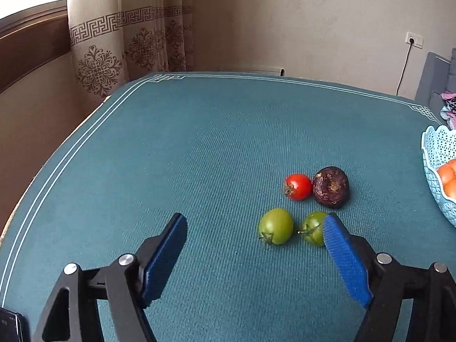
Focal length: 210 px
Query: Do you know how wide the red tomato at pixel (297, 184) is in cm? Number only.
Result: 2.8
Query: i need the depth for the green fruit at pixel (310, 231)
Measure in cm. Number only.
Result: 16.3
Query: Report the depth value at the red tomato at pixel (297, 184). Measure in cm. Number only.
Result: 20.1
